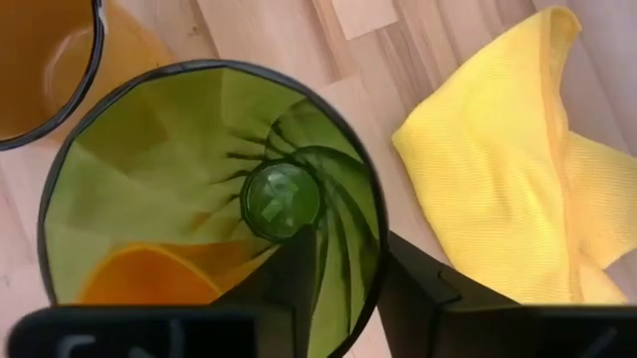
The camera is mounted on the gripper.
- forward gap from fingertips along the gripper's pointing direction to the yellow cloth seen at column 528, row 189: 8.8cm.
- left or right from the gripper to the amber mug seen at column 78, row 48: Left.
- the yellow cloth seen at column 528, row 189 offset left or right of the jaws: 11.9cm to the right.
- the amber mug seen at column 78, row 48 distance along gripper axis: 15.2cm.
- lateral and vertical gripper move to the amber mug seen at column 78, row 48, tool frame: 18.1cm to the left, then 6.4cm up.
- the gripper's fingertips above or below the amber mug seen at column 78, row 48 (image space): Below.
